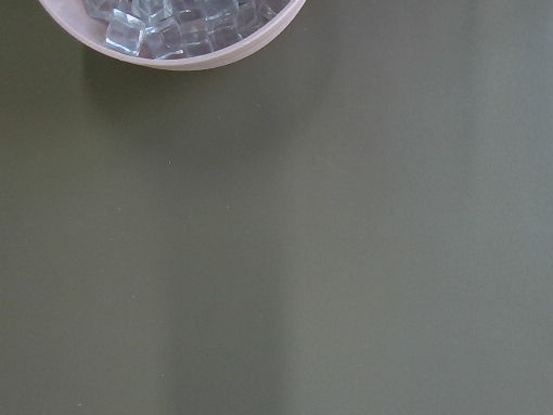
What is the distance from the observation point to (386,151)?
1.230 feet

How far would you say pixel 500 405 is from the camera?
1.188 feet

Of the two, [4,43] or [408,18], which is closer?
[408,18]

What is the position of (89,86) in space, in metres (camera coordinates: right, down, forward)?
(-0.149, -0.097, 0.405)

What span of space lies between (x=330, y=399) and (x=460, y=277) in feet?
0.44

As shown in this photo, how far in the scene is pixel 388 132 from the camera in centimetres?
37.5

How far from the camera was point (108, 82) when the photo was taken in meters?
0.40

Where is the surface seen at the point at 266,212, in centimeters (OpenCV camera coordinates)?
(-0.8, 0.4, 38.6)

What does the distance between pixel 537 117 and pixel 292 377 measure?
26.6 cm

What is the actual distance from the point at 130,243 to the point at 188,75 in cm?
14.0

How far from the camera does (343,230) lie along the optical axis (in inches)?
14.90

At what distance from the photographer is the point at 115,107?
1.320 ft

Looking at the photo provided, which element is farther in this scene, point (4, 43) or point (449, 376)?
point (4, 43)

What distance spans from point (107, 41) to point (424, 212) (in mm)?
252

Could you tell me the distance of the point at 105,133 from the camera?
0.40 m

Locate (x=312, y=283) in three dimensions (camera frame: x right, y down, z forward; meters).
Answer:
(0.028, 0.058, 0.381)

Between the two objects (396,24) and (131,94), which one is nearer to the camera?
(396,24)

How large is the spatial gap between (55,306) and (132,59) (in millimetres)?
214

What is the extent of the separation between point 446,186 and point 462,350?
0.12m

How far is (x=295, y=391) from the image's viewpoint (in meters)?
0.38

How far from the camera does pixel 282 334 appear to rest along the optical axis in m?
0.38
